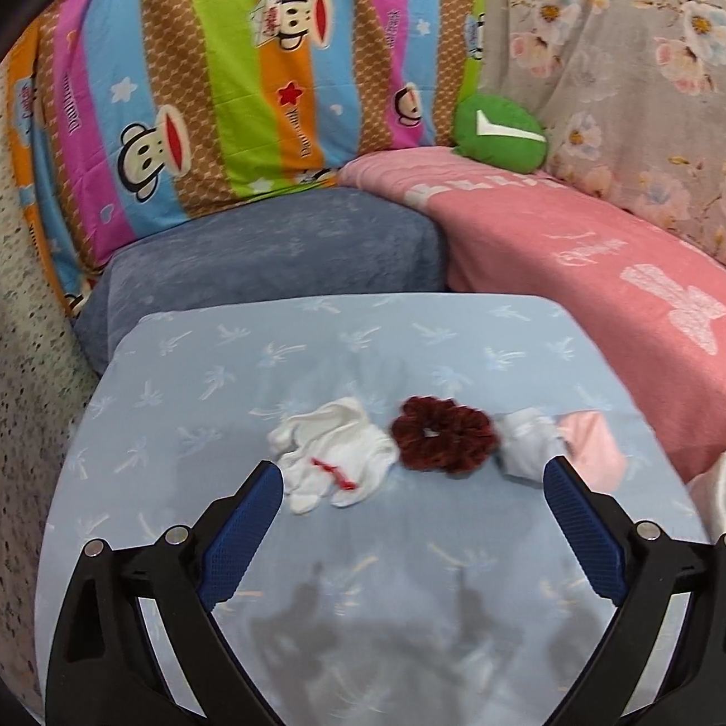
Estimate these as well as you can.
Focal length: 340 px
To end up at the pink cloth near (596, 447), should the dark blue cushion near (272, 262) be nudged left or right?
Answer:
Right
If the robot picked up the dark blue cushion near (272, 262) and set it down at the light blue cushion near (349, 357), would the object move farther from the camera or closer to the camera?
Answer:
Closer
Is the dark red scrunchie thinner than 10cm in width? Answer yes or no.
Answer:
Yes
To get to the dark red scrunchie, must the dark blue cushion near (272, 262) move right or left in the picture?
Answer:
Right
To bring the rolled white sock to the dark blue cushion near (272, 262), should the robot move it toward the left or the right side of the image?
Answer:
Left
